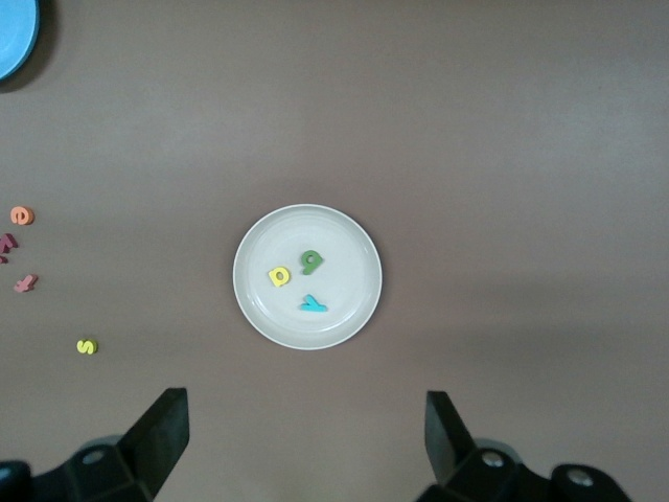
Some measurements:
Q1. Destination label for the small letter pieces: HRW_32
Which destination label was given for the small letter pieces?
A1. The destination label given for them is HRW_32.

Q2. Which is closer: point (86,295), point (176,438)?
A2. Point (176,438)

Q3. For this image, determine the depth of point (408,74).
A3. Roughly 51.6 cm

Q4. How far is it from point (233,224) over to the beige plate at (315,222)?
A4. Roughly 11.4 cm

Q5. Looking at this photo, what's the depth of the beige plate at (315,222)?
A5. Roughly 54.3 cm

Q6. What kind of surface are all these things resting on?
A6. They are resting on a plain, smooth, greyish-brown surface.

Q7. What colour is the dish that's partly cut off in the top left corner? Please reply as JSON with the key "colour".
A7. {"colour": "blue"}

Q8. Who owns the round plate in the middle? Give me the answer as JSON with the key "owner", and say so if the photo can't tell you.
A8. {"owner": "can't tell from the photo"}

